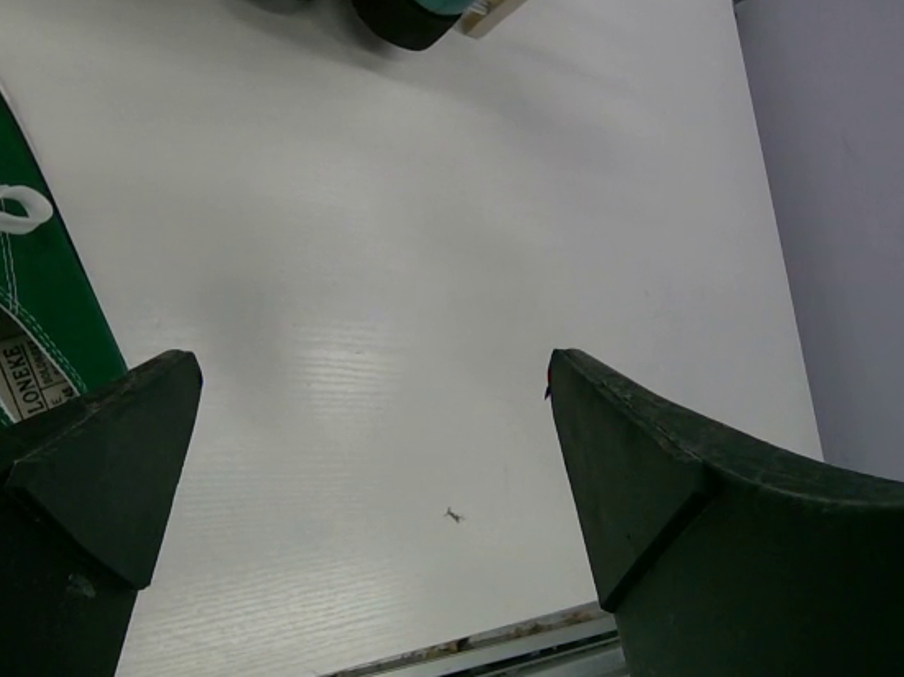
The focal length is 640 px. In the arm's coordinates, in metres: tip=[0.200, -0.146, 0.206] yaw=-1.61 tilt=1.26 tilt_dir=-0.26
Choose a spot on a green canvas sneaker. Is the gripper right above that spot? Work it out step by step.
Green canvas sneaker: at (17, 295)
Going straight down, the gripper lands at: (151, 432)
Gap right in the picture: about -0.069 m
Gap up in the picture: about 0.043 m
Picture right, in the arm's axes = (cos(yaw), sin(yaw)) = (cos(-1.61), sin(-1.61)) = (-0.039, -0.999)
Picture up, in the arm's axes = (-sin(yaw), cos(yaw)) = (0.999, -0.039)
Move = gap right * picture right + gap up * picture up = -0.069 * (-0.039, -0.999) + 0.043 * (0.999, -0.039) = (0.046, 0.067) m
New position = tip + move = (0.200, -0.146) + (0.046, 0.067) = (0.246, -0.079) m
Length of the move = sqrt(0.046^2 + 0.067^2) = 0.081 m
Lined up (within 0.02 m)? 0.081 >= 0.02, so no
